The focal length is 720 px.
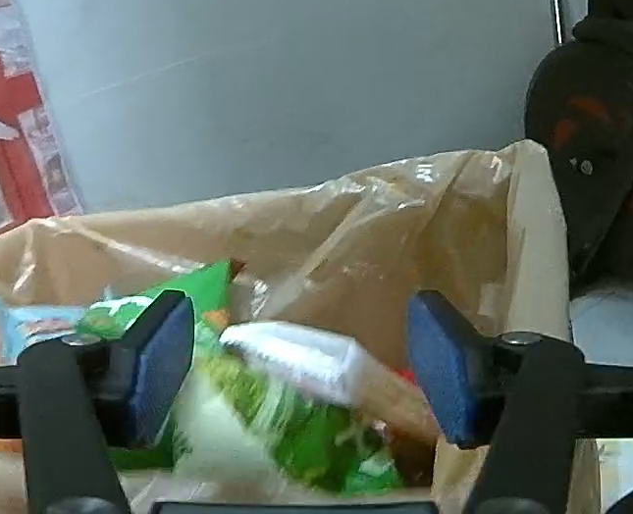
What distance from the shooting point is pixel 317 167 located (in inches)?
53.65

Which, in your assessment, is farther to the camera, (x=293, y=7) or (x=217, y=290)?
(x=293, y=7)

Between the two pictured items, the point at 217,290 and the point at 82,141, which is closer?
the point at 217,290

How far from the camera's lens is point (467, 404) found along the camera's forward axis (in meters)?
0.096

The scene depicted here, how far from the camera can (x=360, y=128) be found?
1.384 m

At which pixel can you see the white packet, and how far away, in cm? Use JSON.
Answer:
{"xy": [304, 360], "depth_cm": 25.1}

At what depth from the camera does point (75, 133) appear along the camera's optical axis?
1.125 metres

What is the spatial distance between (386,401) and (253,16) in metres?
1.088

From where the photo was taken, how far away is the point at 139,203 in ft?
3.964

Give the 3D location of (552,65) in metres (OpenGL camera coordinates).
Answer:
(0.460, 0.360, -1.334)

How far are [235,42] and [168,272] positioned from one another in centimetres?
93.4

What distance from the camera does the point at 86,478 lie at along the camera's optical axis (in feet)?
0.217

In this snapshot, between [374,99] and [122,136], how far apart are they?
0.497 metres

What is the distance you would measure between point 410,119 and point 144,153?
0.542 meters

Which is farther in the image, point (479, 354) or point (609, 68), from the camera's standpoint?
point (609, 68)

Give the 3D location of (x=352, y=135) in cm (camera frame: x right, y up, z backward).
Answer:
(7.0, 23.0, -138.1)

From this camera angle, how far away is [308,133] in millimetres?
1338

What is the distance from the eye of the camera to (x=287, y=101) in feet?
4.274
